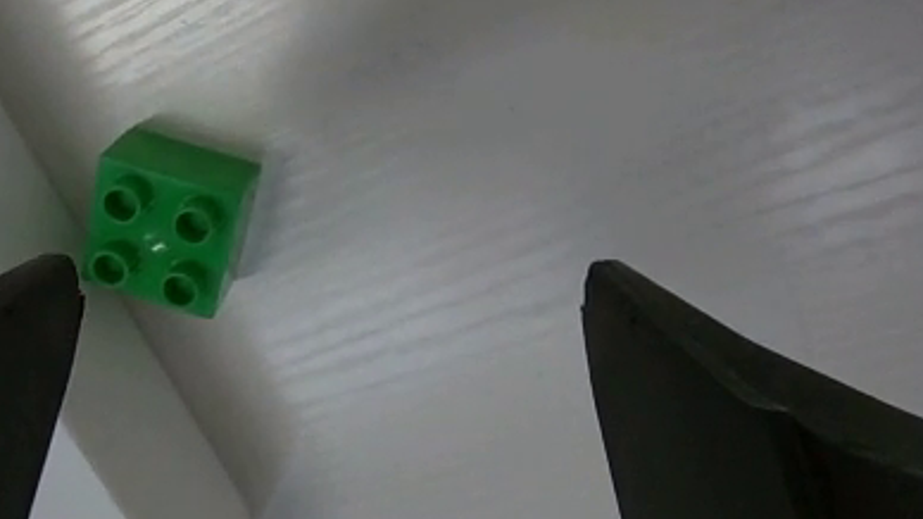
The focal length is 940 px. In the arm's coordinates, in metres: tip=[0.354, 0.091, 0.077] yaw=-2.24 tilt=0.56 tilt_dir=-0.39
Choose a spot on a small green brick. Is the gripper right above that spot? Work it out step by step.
Small green brick: at (170, 213)
Going straight down, the gripper lands at: (387, 156)
Offset right in the picture ≈ -0.044 m
Offset up in the picture ≈ -0.009 m
Picture right, in the arm's axes = (cos(yaw), sin(yaw)) = (cos(-2.24), sin(-2.24)) = (-0.620, -0.784)
Picture up, in the arm's axes = (-sin(yaw), cos(yaw)) = (0.784, -0.620)
Move = offset right · picture right + offset up · picture up = -0.044 · (-0.620, -0.784) + (-0.009) · (0.784, -0.620) = (0.020, 0.040) m
New position = tip + move = (0.354, 0.091) + (0.020, 0.040) = (0.374, 0.131) m
Distance to move = √(0.020² + 0.040²) = 0.045 m
Lined up (within 0.02 m)? 0.045 ≥ 0.02, so no
